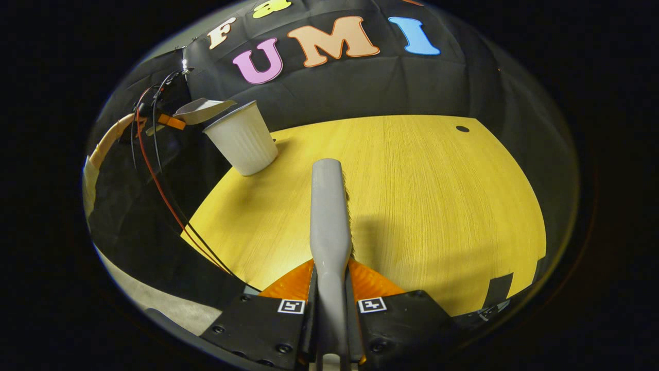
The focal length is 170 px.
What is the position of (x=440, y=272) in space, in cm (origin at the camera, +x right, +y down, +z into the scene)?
(15.8, 13.5, 17.2)

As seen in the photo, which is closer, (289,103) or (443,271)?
(443,271)

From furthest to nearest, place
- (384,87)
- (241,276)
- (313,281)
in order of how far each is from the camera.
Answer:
(384,87)
(241,276)
(313,281)

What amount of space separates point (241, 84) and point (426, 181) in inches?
34.56

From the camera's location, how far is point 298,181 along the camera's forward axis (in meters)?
0.412

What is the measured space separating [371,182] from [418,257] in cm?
19.8

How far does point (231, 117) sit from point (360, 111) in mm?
506

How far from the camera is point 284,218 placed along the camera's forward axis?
0.333 meters

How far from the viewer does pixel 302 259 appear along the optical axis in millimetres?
249

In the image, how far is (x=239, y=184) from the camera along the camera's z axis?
19.13 inches

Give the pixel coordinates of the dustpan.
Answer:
[200,111]

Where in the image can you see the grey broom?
(329,216)

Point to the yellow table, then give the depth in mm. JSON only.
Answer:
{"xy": [437, 206], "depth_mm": 253}

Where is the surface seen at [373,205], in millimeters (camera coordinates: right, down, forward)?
(79, 33, 301)

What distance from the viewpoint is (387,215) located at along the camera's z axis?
275 millimetres

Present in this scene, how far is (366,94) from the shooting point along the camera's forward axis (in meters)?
0.555

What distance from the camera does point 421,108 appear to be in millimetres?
546

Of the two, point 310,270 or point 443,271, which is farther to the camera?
point 443,271

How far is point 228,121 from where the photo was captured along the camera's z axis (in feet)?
1.132

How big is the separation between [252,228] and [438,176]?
0.429 m

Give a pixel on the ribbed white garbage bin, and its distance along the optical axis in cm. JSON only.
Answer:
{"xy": [244, 138], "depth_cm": 40.9}
